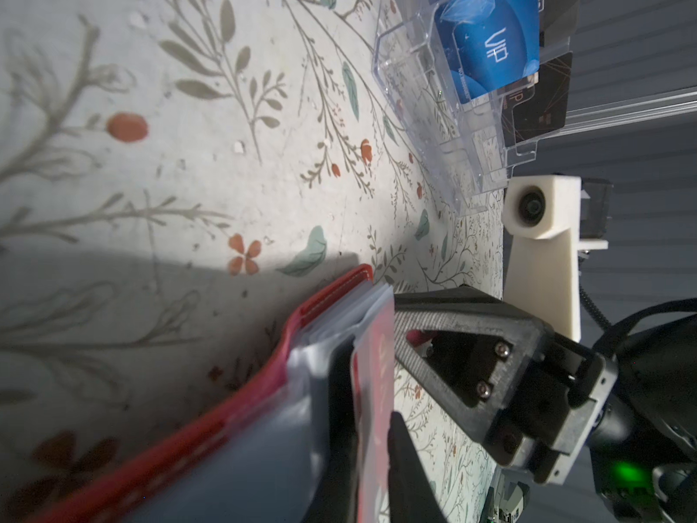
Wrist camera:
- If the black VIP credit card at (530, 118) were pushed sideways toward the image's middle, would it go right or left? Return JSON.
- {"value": "left"}
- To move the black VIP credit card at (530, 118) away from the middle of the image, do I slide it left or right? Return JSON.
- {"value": "right"}
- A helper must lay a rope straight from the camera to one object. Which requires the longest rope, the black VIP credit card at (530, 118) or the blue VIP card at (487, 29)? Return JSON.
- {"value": "the black VIP credit card"}
